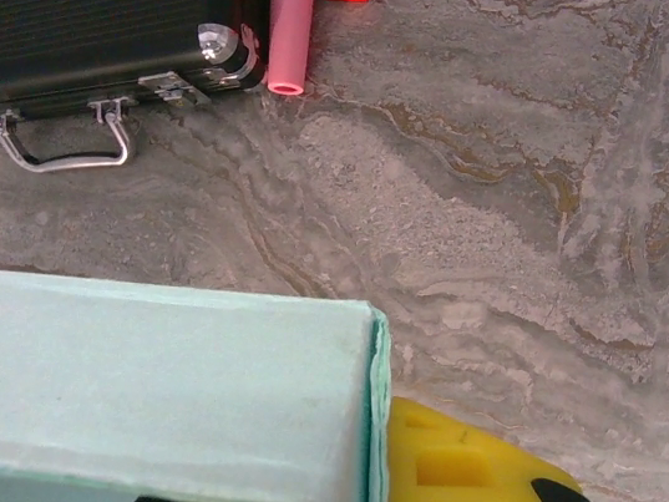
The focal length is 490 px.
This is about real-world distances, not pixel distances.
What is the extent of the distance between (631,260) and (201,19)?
10.12 inches

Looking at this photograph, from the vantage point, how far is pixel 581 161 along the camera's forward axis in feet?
0.830

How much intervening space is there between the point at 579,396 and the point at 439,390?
0.072 meters

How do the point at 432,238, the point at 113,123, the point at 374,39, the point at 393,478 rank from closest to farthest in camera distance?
the point at 393,478
the point at 432,238
the point at 374,39
the point at 113,123

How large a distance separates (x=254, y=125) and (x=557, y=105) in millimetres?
183

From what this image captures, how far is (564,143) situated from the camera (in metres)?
0.256

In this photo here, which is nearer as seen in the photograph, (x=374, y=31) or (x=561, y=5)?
(x=561, y=5)

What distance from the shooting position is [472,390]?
260 millimetres

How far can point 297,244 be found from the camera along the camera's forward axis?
0.983 ft

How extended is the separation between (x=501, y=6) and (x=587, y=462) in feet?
0.829

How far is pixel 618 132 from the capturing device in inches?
9.78

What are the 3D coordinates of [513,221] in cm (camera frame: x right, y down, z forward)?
(9.8, -1.6, 26.1)

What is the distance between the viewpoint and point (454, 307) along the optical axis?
0.267m

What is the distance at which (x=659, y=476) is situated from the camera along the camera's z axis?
229mm

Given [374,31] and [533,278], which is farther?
[374,31]

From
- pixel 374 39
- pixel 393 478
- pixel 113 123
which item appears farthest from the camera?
pixel 113 123

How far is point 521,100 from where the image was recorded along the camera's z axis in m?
0.265

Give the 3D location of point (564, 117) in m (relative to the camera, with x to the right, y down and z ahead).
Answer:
(0.126, -0.073, 0.258)

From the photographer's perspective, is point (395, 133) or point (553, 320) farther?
point (395, 133)

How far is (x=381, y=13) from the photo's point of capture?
0.296m

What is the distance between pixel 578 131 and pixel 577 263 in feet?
0.234

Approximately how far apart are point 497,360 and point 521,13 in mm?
196

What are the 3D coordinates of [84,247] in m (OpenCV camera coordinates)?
(-0.177, -0.003, 0.350)
